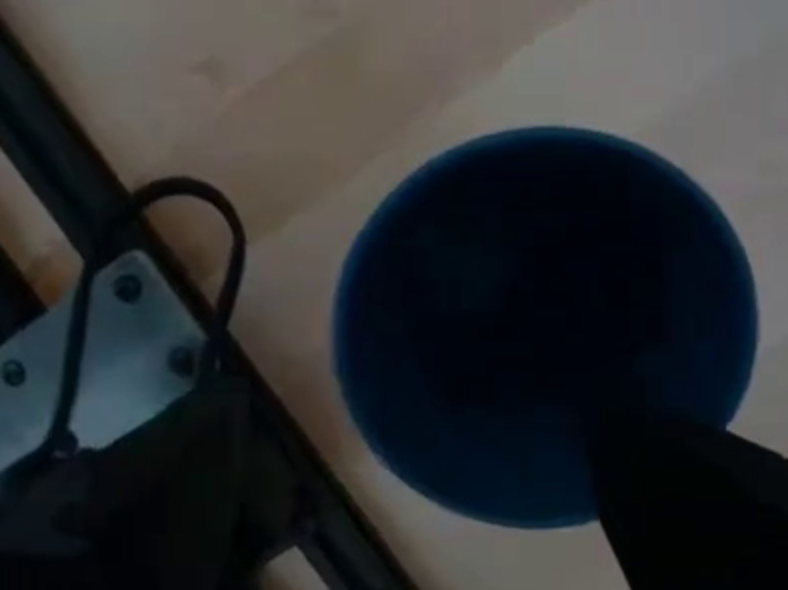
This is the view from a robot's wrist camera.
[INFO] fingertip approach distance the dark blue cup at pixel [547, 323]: 9.1 centimeters
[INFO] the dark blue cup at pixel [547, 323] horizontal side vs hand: right
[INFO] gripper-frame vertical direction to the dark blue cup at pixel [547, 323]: down
